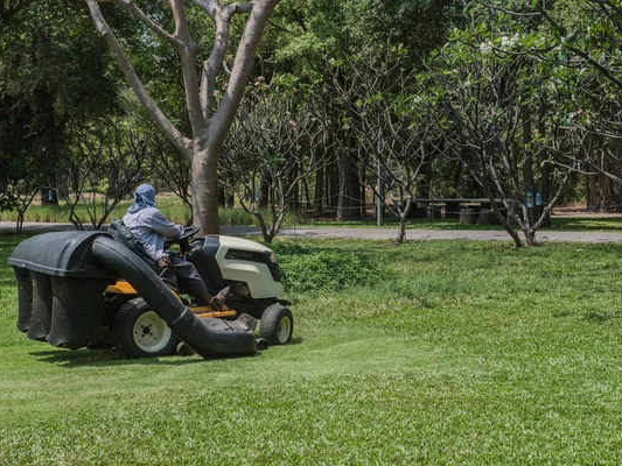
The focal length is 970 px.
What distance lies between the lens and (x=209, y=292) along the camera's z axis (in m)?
9.73

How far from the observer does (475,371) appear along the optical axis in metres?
8.41

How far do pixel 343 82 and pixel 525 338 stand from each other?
26.8 m

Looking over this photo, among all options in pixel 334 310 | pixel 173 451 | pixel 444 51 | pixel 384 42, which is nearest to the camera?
pixel 173 451

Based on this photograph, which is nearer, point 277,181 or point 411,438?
point 411,438

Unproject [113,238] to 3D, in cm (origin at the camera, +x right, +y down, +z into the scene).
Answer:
(-186, 5, 915)

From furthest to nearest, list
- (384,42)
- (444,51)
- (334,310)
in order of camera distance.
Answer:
(384,42) > (444,51) > (334,310)

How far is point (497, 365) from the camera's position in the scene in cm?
868

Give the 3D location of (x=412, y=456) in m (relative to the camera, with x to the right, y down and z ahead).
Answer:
(0.61, 1.34, 5.83)

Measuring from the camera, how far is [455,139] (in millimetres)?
26875

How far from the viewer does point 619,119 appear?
18.5 meters

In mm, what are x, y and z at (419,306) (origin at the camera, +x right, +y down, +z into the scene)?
(1457, 995, 13094)

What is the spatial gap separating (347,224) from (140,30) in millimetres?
10889

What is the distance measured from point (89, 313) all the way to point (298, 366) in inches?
75.2

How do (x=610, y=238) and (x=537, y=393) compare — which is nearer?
(x=537, y=393)

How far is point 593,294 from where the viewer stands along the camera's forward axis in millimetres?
14274

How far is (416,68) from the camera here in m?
29.4

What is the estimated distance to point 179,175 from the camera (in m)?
31.8

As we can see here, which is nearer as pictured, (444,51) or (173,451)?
(173,451)

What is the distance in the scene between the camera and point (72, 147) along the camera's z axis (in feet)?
130

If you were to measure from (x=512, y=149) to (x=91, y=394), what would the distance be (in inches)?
828

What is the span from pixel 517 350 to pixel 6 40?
29.9 meters

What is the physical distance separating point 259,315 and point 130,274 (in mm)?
2309
